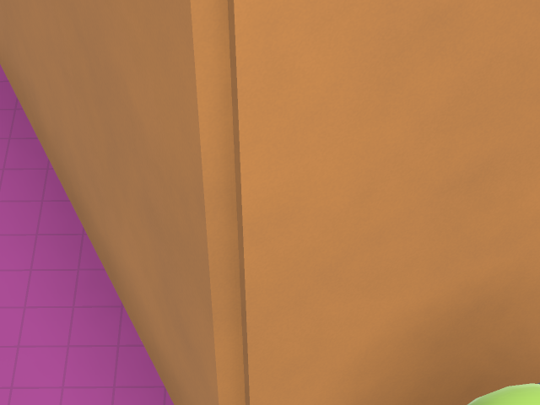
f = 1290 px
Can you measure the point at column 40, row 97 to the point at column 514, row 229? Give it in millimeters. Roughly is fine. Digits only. 212
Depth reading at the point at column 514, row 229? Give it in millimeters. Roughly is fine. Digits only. 388
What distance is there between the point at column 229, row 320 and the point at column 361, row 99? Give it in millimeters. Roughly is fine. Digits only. 80
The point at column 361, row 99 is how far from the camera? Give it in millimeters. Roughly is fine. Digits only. 318
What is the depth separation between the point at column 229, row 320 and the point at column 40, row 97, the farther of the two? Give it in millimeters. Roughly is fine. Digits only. 150
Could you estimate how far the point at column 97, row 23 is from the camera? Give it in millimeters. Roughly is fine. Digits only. 370
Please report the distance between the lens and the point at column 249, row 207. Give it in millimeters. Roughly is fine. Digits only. 327
